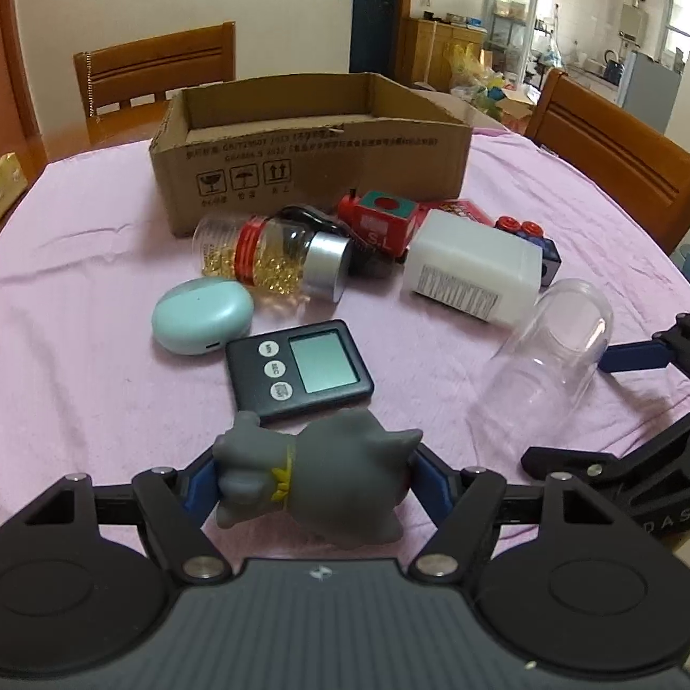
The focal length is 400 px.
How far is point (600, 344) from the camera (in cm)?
18.2
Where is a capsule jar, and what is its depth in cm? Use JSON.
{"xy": [283, 255], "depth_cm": 21.8}
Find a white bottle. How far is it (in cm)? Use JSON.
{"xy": [474, 266], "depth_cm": 21.9}
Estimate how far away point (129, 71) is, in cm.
66.2
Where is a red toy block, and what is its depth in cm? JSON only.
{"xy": [384, 218], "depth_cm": 23.2}
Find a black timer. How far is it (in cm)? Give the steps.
Position in the image: (304, 369)
Edge pixels: (232, 385), (360, 356)
Apparent size = sqrt((360 - 232)^2 + (385 - 356)^2) = 131 px
True size: about 6.8 cm
Depth = focal length * true size / apparent size = 400 * 6.8 / 131 = 20.8 cm
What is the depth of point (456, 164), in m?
0.291
